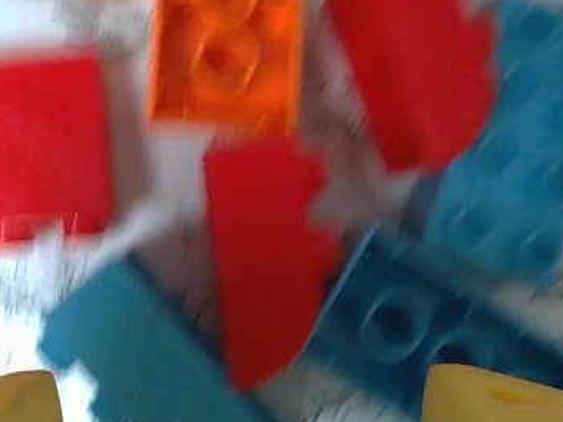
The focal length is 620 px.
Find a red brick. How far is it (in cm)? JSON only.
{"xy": [271, 249], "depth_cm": 12.0}
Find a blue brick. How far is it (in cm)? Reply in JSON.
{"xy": [176, 400], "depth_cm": 11.6}
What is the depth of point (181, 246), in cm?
15.0
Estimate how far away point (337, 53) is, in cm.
15.7
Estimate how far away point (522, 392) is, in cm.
7.9
